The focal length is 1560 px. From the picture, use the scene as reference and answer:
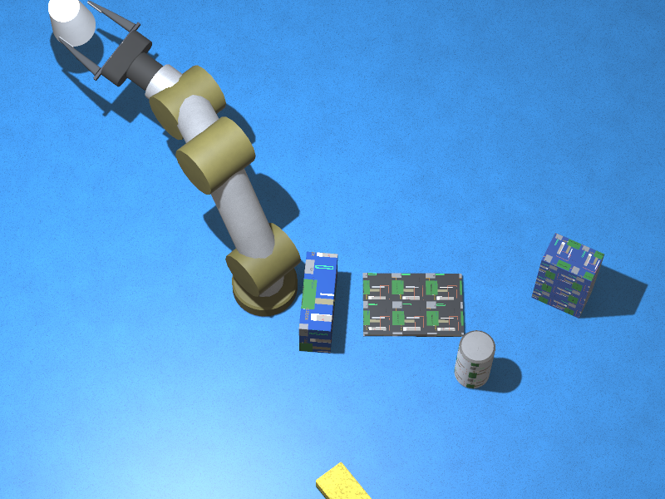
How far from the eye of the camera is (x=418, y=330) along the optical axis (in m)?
2.957

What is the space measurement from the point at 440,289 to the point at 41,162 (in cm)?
84.1

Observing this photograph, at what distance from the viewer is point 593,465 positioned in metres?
2.843

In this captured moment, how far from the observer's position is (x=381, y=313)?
2.972m

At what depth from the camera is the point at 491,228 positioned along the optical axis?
3.073 m

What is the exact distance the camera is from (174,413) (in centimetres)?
288.4

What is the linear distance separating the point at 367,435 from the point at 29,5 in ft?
3.944

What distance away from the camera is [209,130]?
2718mm

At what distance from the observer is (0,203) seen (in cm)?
309.1

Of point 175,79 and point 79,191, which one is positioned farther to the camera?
point 79,191

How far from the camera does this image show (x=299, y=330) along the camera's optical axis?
286.4cm

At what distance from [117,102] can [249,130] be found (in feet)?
0.922

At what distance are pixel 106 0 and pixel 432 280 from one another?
95.1cm

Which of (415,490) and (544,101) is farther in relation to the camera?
(544,101)

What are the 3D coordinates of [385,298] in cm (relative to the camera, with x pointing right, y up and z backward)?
(10.1, -9.3, -298.8)

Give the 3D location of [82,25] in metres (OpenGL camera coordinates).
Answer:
(-0.460, 0.413, -2.875)
